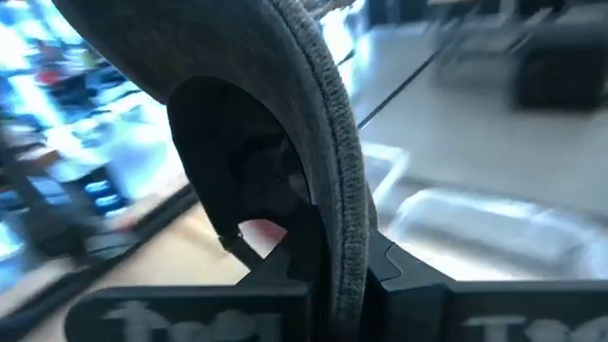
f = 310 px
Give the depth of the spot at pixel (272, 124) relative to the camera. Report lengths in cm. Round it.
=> 17 cm
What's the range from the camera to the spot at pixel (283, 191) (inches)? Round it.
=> 7 in
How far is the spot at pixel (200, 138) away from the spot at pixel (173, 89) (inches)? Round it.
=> 1 in
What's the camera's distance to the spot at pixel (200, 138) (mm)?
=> 177 mm
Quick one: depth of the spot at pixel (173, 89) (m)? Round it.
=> 0.17 m
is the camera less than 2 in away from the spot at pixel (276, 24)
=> no
